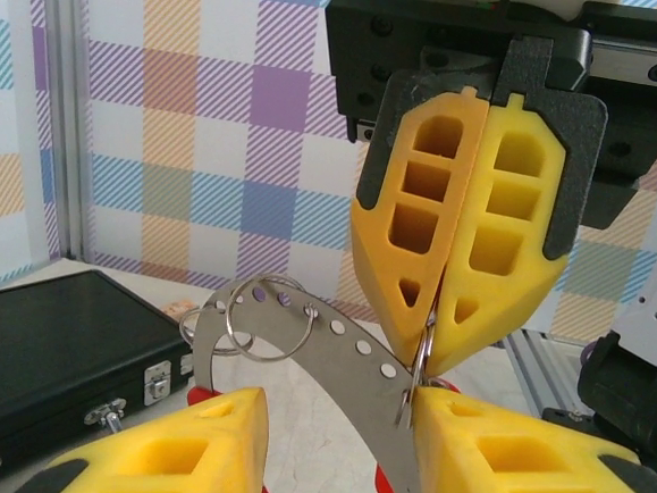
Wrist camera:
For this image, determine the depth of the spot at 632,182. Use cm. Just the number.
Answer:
14
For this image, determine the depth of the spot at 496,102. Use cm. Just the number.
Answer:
11
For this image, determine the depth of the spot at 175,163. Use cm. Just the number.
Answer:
73
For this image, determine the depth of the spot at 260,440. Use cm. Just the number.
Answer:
9
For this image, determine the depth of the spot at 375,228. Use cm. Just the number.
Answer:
10
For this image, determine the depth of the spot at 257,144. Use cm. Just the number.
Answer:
70
